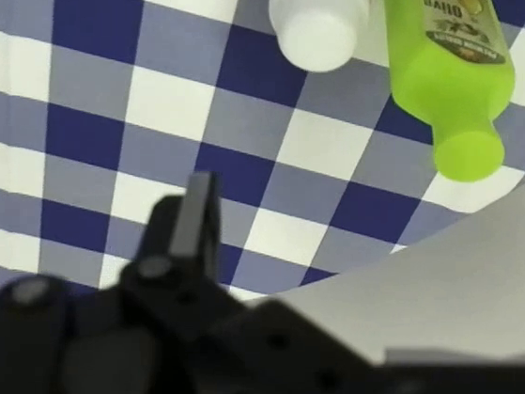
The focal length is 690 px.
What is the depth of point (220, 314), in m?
0.103
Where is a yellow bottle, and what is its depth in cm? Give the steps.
Pixel: (449, 63)
Edge pixels: (389, 72), (510, 58)
Apparent size = √((510 - 389)² + (72 - 58)²) = 122 px
True size ≈ 4.0 cm
Depth = focal length × true size / apparent size = 690 × 4.0 / 122 = 22.6 cm
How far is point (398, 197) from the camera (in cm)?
39.3
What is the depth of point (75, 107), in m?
0.378
